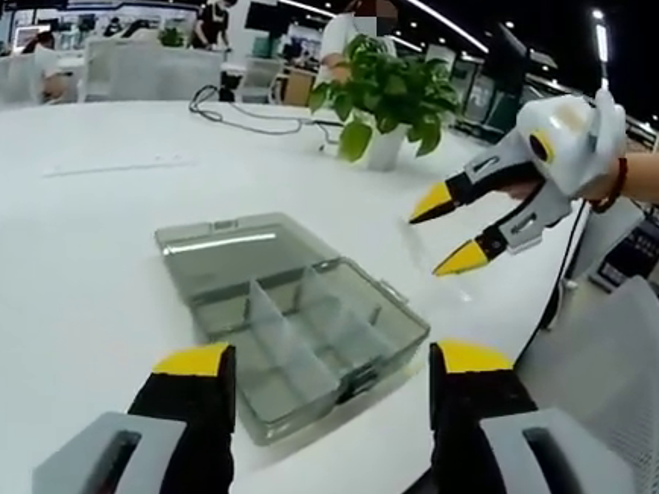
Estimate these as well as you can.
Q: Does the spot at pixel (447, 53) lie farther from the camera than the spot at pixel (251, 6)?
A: Yes.
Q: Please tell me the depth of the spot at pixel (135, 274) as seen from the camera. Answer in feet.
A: ~0.9 ft.
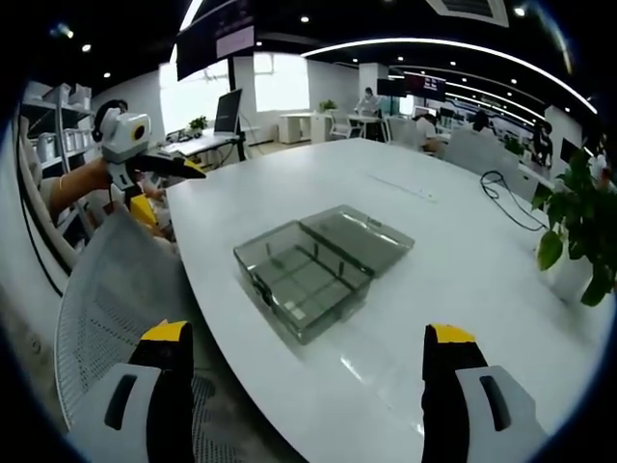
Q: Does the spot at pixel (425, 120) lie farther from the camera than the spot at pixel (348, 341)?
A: Yes.
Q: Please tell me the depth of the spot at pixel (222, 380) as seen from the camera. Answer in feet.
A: ~0.6 ft.
